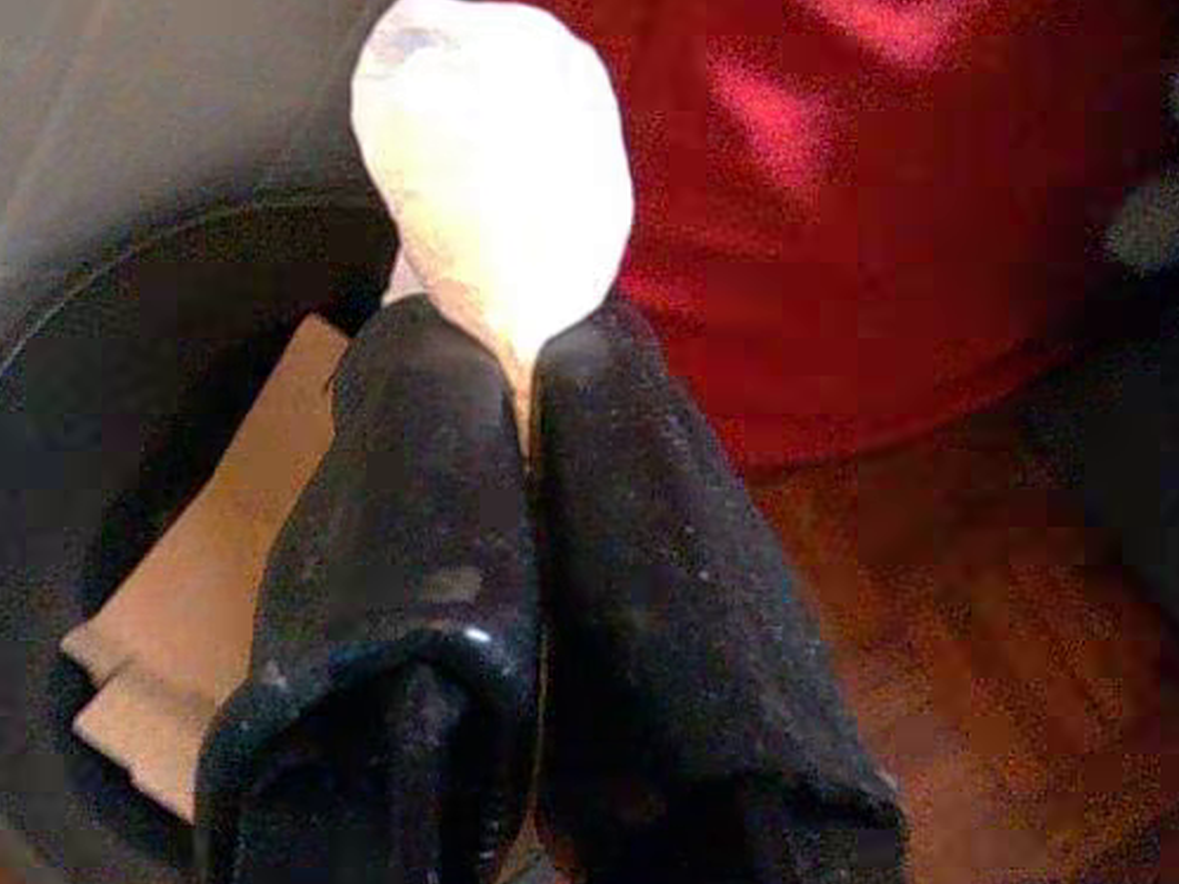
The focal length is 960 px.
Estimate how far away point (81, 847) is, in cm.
35.0
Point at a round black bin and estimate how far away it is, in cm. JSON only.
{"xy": [98, 421], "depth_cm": 40.8}
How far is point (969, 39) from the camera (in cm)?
26.6
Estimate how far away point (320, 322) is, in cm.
42.0
